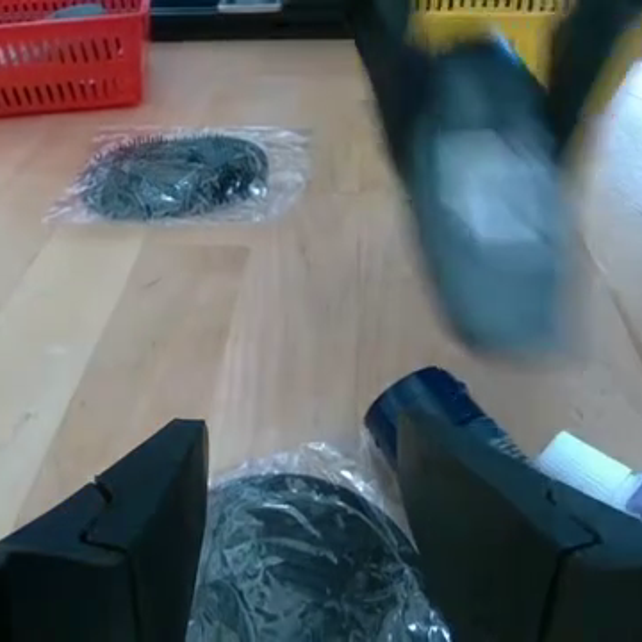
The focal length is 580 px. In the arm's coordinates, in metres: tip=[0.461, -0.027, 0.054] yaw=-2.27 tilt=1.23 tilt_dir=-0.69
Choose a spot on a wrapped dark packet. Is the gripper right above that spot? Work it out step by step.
Wrapped dark packet: at (259, 518)
Going straight down, the gripper lands at: (294, 566)
Offset right in the picture: about -0.009 m
Offset up in the picture: about 0.014 m
Picture right, in the arm's axes = (cos(yaw), sin(yaw)) = (cos(-2.27), sin(-2.27)) = (-0.644, -0.765)
Picture up, in the arm's axes = (-sin(yaw), cos(yaw)) = (0.765, -0.644)
Move = offset right * picture right + offset up * picture up = -0.009 * (-0.644, -0.765) + 0.014 * (0.765, -0.644) = (0.017, -0.002) m
Goal = tip + move = (0.461, -0.027) + (0.017, -0.002) = (0.478, -0.029) m
Length of the move = sqrt(0.017^2 + (-0.002)^2) = 0.017 m
Lined up (within 0.02 m)? 0.017 < 0.02, so yes
